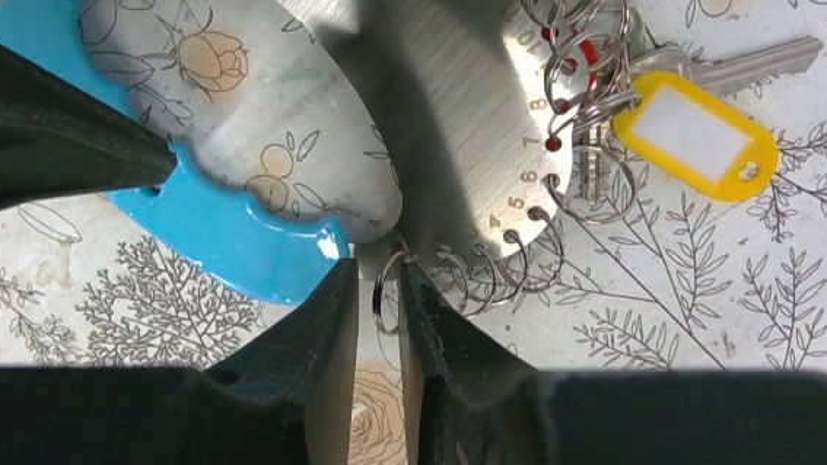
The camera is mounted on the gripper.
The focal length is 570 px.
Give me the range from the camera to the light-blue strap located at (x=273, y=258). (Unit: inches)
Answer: 6.3 in
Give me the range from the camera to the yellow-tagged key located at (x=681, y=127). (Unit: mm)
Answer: 148 mm
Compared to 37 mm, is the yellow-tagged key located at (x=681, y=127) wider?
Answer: no
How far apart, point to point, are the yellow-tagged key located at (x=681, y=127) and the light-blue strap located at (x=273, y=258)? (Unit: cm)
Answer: 11.5 cm
